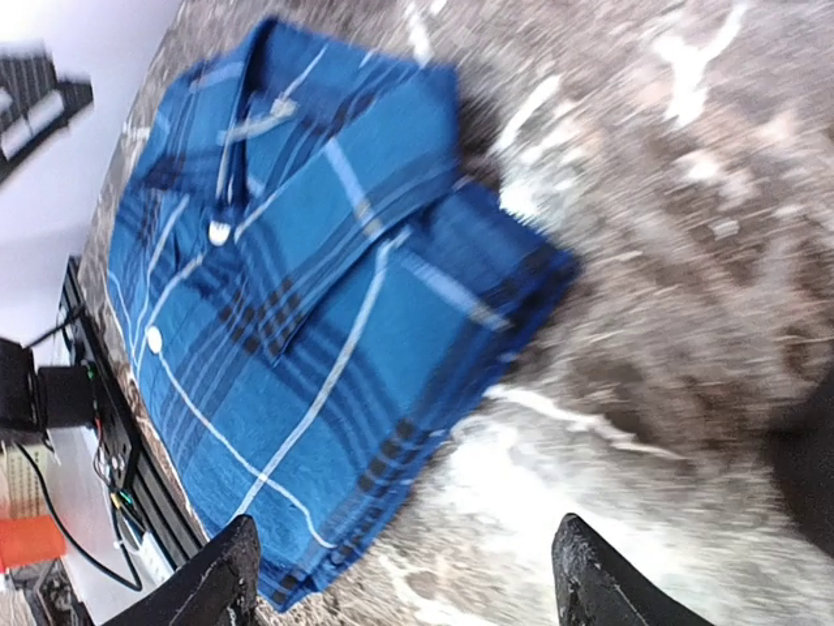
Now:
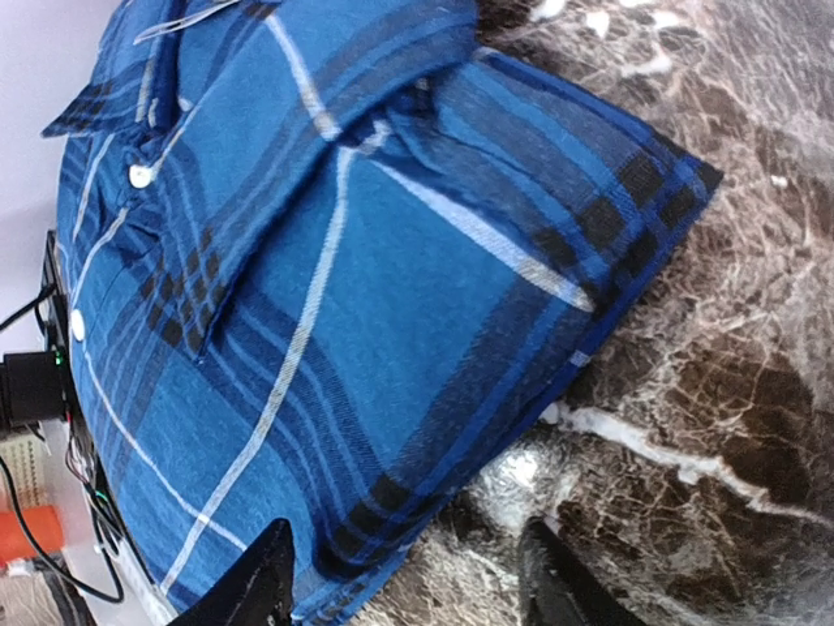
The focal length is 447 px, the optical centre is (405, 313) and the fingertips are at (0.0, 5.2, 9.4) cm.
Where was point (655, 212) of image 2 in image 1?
[544, 279]
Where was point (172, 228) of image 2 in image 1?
[254, 274]
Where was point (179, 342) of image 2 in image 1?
[256, 351]
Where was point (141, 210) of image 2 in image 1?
[218, 257]
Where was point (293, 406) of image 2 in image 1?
[341, 389]
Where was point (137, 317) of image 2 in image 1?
[218, 334]
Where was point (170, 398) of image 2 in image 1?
[245, 390]
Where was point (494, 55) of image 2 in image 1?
[466, 186]
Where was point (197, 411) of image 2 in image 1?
[267, 398]
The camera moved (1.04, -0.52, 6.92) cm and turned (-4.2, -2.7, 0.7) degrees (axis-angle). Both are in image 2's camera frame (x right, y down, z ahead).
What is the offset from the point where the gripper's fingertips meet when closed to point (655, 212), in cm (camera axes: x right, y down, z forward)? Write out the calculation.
Match in image 1: (544, 279)
Lens distortion: too large to triangulate
Estimated depth ≈ 5.8 cm
Right of the camera ≈ 3.7 cm
Down from the camera ≈ -1.5 cm
Offset = (right, down, depth) - fingertips = (3.7, -1.5, 5.8) - (0.0, 5.2, 9.4) = (3.7, -6.7, -3.6) cm
Between the fingers? no
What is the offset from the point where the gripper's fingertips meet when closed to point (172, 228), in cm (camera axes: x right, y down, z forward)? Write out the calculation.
Match in image 1: (254, 274)
Lens distortion: too large to triangulate
Estimated depth ≈ 11.3 cm
Right of the camera ≈ -6.6 cm
Down from the camera ≈ -2.4 cm
Offset = (right, down, depth) - fingertips = (-6.6, -2.4, 11.3) - (0.0, 5.2, 9.4) = (-6.6, -7.6, 1.9) cm
Between the fingers? no
